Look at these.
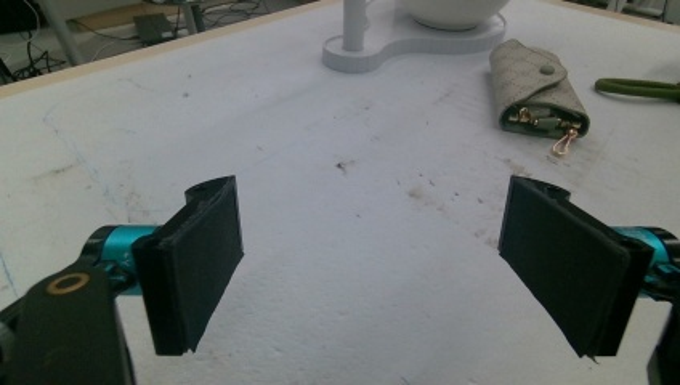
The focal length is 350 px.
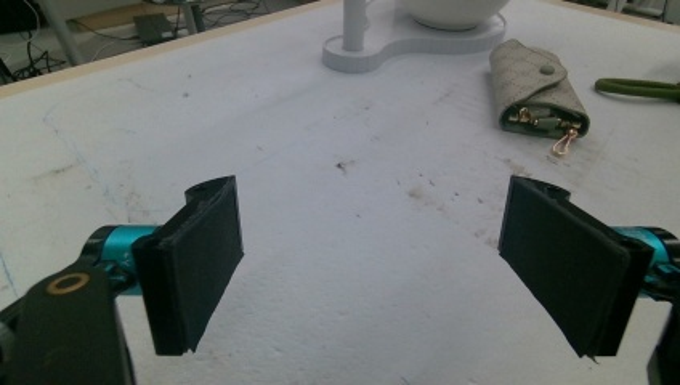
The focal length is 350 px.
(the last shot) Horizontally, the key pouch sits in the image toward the right.
